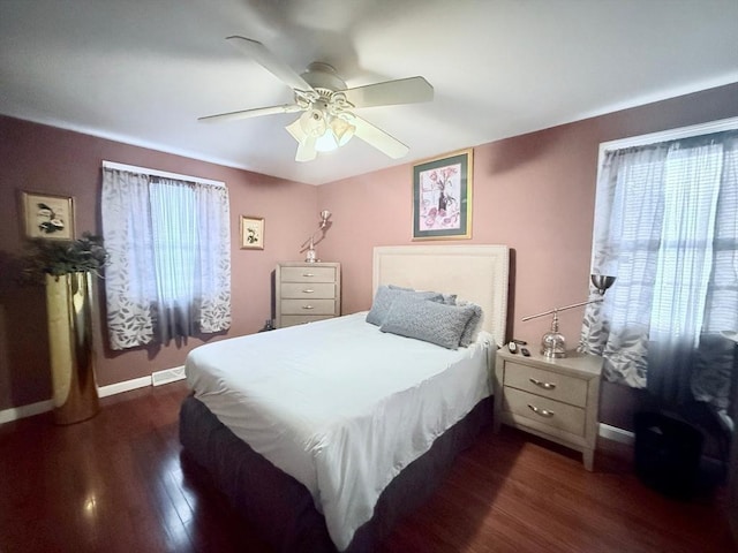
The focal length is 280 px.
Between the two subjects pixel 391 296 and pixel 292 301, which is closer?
pixel 391 296

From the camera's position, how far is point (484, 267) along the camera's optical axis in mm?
2395

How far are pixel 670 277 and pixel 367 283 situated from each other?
8.47 ft

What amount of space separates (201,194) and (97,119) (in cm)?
91

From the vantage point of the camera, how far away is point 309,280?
3311 mm

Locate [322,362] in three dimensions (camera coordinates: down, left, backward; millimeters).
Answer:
(490, 266, -1604)

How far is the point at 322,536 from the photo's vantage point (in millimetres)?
1026

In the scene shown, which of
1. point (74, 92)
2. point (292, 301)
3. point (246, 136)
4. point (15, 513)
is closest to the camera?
point (15, 513)

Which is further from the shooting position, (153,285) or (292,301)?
(292,301)

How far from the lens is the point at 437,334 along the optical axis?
6.44ft

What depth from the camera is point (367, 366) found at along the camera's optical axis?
1.55 metres

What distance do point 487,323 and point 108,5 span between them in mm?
2822

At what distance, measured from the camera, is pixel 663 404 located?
5.84 feet

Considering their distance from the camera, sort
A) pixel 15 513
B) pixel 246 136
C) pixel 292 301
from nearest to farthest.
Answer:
pixel 15 513 → pixel 246 136 → pixel 292 301

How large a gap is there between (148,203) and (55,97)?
0.93 meters

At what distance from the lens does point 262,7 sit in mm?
1146

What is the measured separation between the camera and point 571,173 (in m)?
2.07

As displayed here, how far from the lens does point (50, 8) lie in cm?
115

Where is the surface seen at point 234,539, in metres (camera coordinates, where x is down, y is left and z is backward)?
(1.18, 0.60, -1.26)

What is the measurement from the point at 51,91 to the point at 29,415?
2.38 meters

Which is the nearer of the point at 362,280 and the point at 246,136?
the point at 246,136

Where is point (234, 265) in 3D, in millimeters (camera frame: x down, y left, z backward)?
(-127, 1562, -3270)

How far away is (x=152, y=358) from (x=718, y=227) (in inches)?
173
